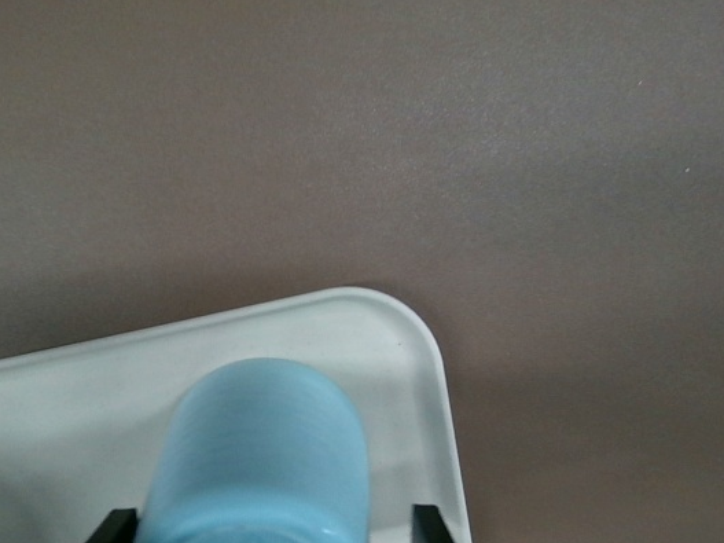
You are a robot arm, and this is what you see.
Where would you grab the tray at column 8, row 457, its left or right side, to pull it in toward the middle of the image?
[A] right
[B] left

A

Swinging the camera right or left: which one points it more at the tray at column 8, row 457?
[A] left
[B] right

A

